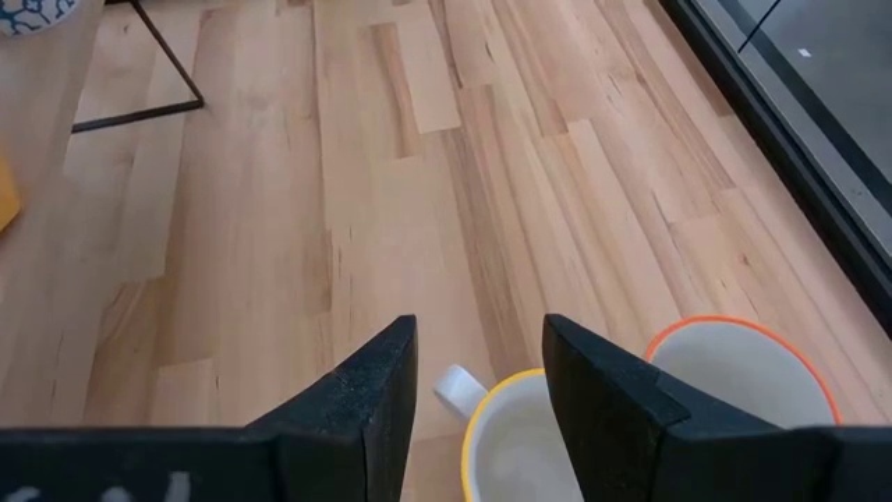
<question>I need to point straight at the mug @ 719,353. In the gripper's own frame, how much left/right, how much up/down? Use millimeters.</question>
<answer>Right 133 mm / down 74 mm.</answer>
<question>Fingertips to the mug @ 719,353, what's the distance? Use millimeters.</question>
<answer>Approx. 185 mm.</answer>
